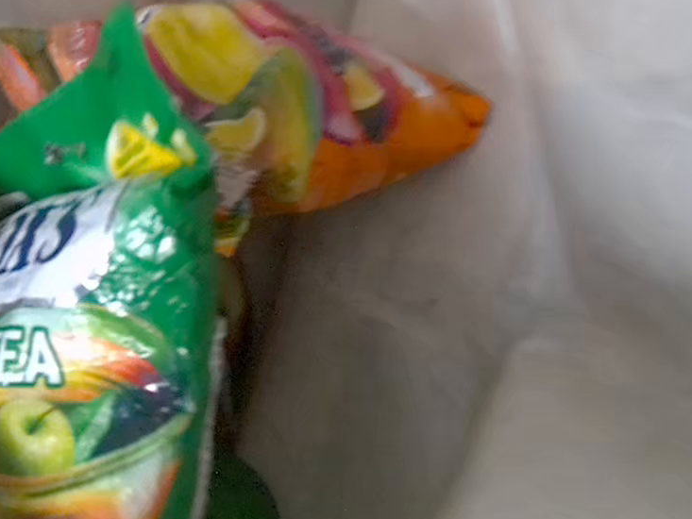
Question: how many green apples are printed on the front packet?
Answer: one that can be seen

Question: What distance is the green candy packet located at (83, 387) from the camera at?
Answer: 133 millimeters.

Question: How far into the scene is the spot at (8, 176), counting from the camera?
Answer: 157 millimeters.

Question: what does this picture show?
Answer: a blurry close-up of a shiny green packet with an apple on it and an orange packet with fruit pictures behind it, against a pale greyish surface.

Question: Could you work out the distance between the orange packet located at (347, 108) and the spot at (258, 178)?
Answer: 35 millimeters.

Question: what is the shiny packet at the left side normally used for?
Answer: holding food or drink mix

